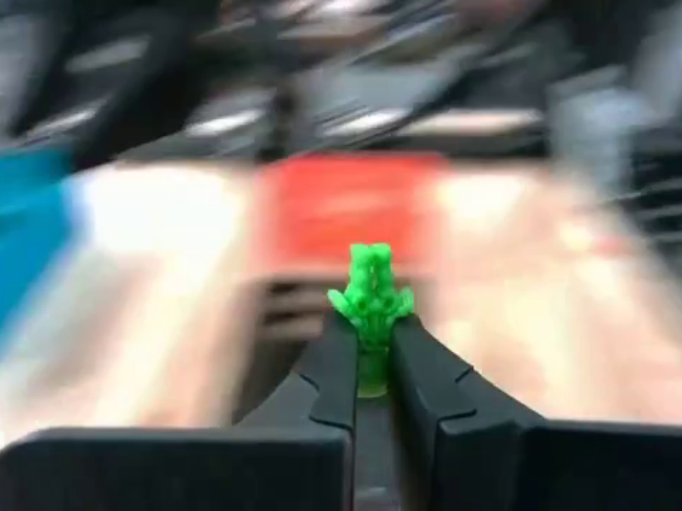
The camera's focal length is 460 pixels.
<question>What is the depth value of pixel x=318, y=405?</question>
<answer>2.5 inches</answer>
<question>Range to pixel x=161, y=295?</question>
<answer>16.0 inches</answer>
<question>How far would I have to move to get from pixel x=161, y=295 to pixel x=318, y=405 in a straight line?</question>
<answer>14.9 inches</answer>
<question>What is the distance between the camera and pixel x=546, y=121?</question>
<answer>22.9 inches</answer>
